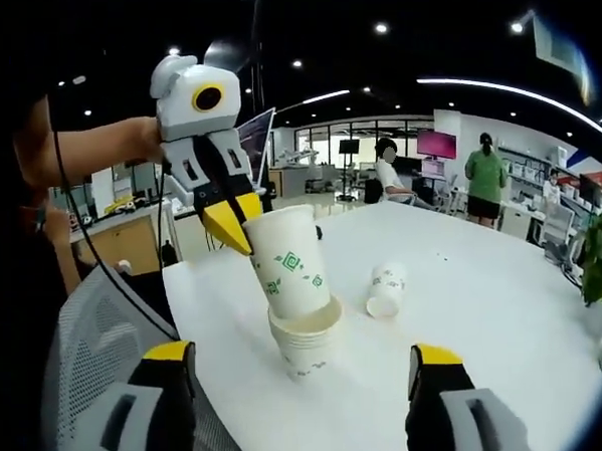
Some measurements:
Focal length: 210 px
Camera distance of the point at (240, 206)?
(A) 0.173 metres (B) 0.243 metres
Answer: (A)
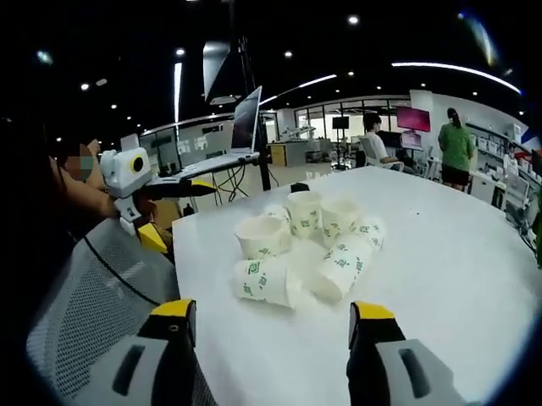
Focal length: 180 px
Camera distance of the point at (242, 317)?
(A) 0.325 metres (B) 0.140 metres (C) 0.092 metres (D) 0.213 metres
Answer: (D)
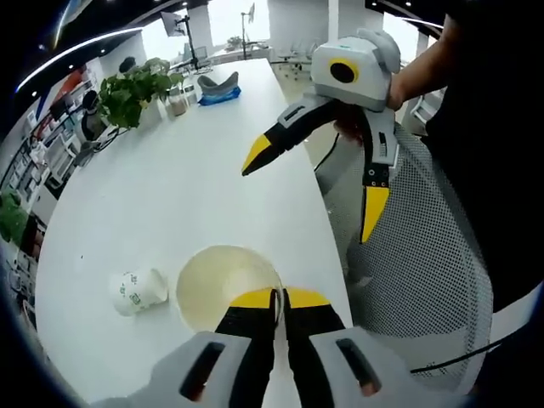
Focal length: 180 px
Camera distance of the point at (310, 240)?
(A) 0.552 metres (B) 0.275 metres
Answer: (B)
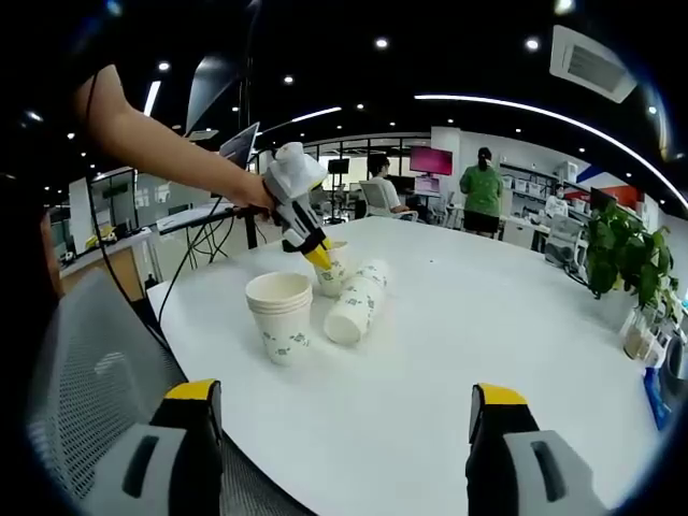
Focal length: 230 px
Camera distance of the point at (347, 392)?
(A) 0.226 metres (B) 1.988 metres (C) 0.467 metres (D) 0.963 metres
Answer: (A)
